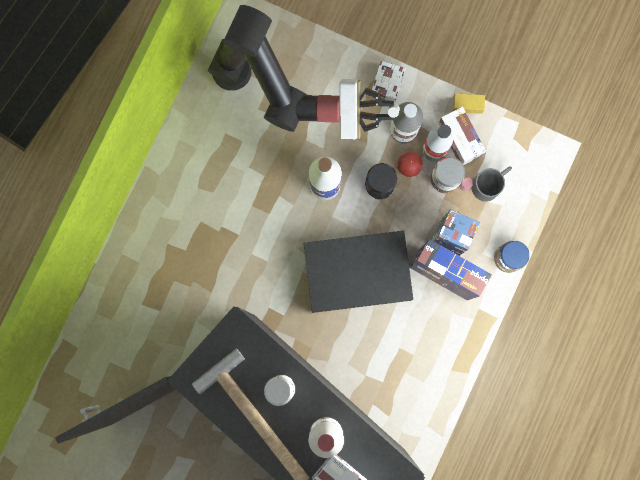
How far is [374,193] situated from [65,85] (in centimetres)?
134.2

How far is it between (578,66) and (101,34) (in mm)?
1553

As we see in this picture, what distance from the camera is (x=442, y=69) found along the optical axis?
3410mm

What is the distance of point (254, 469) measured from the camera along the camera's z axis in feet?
8.390

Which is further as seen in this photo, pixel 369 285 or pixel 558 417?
pixel 558 417

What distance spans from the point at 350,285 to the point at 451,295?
26.0 cm

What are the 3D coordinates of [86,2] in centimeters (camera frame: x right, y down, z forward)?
(-72.2, -73.5, 324.9)

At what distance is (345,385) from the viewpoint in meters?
2.577

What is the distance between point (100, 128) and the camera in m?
2.219

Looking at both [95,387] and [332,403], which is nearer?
[332,403]

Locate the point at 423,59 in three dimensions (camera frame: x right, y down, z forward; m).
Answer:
(0.336, -0.587, 3.414)

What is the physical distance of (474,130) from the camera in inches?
100.96

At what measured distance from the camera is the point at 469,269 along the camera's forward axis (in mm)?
2388

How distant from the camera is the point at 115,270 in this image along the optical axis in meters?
2.610

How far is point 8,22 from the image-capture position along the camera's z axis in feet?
9.458

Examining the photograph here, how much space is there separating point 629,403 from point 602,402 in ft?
0.277

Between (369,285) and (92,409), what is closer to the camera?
(92,409)
